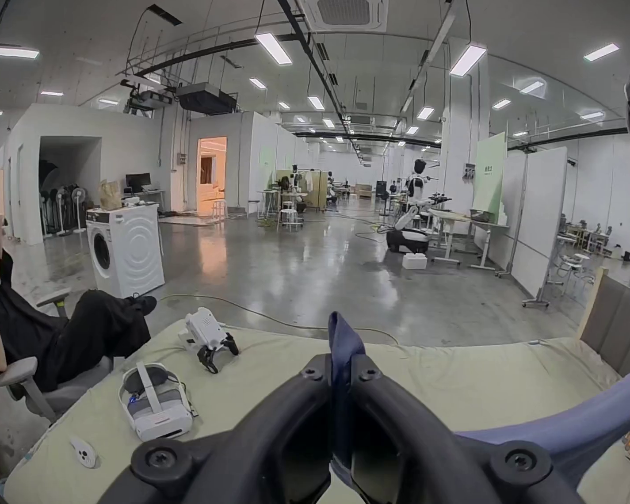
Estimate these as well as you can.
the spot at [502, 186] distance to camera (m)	2.88
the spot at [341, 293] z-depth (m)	2.49
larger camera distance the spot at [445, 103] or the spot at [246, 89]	spot at [246, 89]
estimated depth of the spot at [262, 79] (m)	5.99
